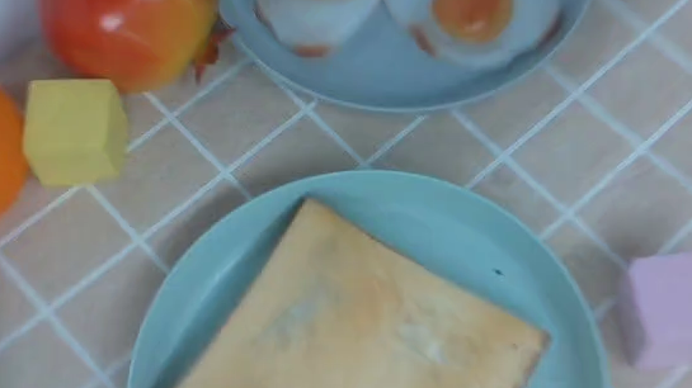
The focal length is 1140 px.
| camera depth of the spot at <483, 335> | 43.3cm. |
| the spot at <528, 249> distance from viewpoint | 46.0cm. |
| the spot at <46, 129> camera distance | 46.7cm. |
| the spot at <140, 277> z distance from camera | 47.5cm. |
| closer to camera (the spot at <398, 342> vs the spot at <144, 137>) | The spot at <398, 342>. |
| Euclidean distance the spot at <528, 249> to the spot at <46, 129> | 20.1cm. |
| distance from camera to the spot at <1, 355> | 46.1cm. |
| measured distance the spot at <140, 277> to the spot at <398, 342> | 11.8cm. |
